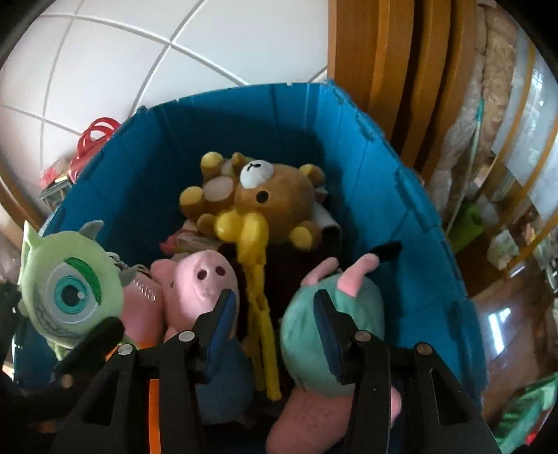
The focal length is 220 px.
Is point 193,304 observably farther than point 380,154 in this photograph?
No

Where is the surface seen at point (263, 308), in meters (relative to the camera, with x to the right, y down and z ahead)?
(-0.012, 0.065, 0.187)

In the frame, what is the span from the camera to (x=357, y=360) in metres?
0.064

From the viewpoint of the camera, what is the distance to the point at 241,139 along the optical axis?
0.428 meters

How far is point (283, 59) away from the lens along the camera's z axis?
452mm

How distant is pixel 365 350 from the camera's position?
0.063 metres

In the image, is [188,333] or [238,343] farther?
[238,343]

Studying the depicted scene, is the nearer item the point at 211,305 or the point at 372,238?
the point at 211,305

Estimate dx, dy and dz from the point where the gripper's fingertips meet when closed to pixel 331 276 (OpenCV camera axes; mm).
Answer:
(43, -4, 39)

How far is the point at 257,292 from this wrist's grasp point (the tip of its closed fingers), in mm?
67

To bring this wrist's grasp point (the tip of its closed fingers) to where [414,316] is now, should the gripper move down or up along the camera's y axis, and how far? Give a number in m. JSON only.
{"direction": "down", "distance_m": 0.021}

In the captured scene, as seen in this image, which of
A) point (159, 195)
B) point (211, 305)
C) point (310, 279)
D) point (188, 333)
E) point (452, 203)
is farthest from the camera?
point (452, 203)

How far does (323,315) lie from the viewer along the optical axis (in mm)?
92

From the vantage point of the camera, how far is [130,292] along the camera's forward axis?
13.8cm

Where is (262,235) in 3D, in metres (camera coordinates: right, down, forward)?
(-0.015, -0.001, 0.206)

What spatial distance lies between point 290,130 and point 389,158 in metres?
0.308

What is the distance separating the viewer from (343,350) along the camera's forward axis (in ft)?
0.221

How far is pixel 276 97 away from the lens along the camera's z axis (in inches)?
14.14

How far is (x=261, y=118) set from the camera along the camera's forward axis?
39.3cm

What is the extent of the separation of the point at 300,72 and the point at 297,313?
2.084 feet

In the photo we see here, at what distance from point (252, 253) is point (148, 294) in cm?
10.3

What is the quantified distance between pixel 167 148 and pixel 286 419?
51.3 centimetres

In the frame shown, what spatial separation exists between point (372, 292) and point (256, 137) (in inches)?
15.56

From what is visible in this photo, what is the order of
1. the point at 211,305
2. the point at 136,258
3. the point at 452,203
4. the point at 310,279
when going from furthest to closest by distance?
the point at 452,203 → the point at 136,258 → the point at 310,279 → the point at 211,305

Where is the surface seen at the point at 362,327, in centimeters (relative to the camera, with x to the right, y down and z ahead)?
(5.8, 6.2, 13.0)

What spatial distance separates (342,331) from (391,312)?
11.2 centimetres

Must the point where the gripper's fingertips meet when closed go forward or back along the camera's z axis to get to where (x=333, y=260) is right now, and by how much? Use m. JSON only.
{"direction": "forward", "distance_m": 0.058}
